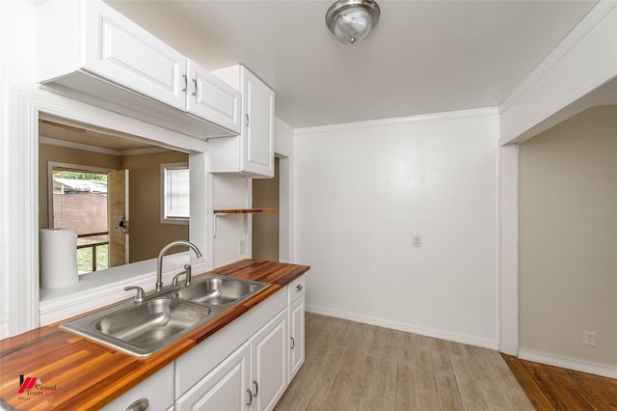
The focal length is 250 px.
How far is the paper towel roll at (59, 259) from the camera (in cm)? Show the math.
Edges: (57, 228), (59, 289)
Physical span ≈ 28.9 cm
Span in the image = √((59 - 57)² + (289 - 228)²) = 61 px
Distance = focal length · physical span / span in the image = 250 · 28.9 / 61 = 118.4 cm
